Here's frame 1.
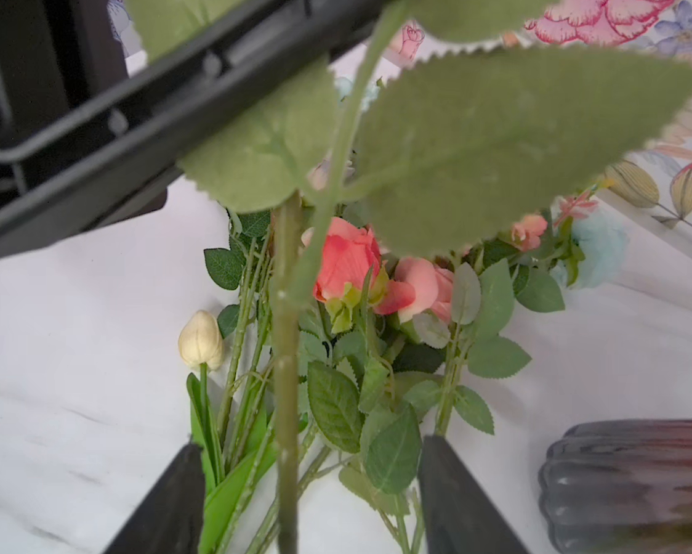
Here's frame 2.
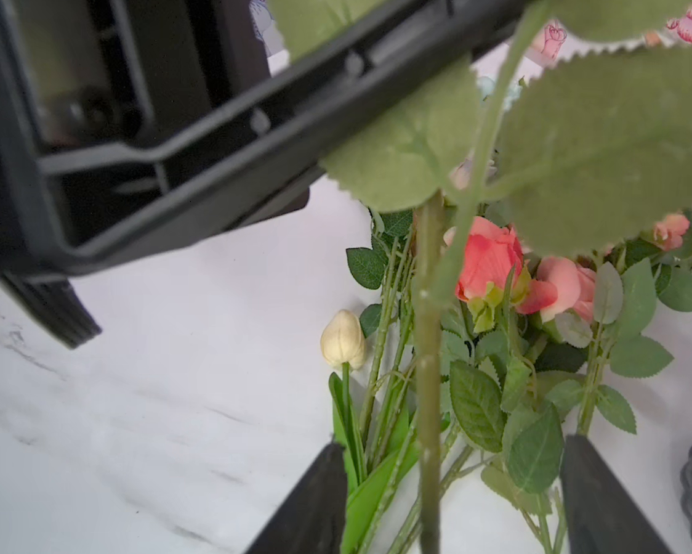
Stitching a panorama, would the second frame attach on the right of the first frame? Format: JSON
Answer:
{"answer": "no"}
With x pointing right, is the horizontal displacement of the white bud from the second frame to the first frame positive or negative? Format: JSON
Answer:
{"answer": "negative"}
